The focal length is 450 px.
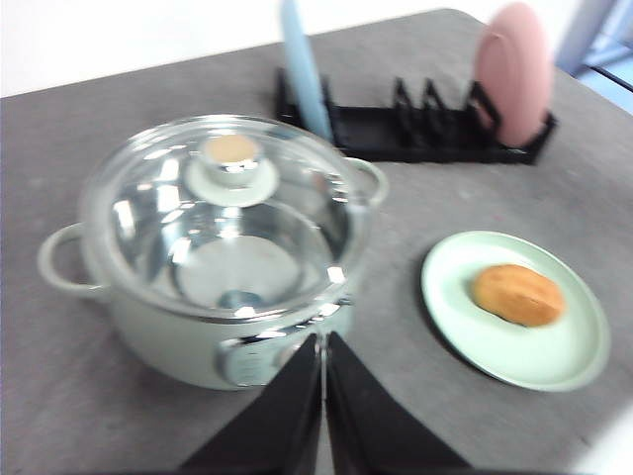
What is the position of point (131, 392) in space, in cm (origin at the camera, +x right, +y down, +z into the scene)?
(-18.1, 14.2, 41.3)

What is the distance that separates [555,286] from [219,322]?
0.369m

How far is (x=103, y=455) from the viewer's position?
376mm

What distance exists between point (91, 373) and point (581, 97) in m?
0.950

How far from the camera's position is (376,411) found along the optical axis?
0.246ft

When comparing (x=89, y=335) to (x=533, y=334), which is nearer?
(x=89, y=335)

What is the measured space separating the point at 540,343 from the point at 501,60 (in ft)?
1.287

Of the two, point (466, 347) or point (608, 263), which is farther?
point (608, 263)

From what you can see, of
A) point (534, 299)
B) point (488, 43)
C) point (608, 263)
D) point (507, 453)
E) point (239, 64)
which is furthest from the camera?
point (239, 64)

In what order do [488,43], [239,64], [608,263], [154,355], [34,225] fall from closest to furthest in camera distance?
[154,355]
[34,225]
[608,263]
[488,43]
[239,64]

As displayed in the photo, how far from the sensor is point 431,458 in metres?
0.061

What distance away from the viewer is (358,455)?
2.72 inches

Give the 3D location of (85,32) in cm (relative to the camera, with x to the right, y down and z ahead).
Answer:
(-36.3, -30.5, 67.1)

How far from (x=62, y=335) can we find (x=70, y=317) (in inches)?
0.83

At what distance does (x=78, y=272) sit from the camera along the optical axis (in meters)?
0.490

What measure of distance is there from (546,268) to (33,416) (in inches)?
22.25

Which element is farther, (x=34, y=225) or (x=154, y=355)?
(x=34, y=225)

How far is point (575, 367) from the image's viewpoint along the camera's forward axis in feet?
1.537

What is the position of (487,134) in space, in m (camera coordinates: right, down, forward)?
(0.244, -0.159, 0.698)

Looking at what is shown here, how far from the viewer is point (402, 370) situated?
458 millimetres

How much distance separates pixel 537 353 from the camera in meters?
0.486

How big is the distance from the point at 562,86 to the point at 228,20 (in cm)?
66.2

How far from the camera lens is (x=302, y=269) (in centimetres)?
48.4
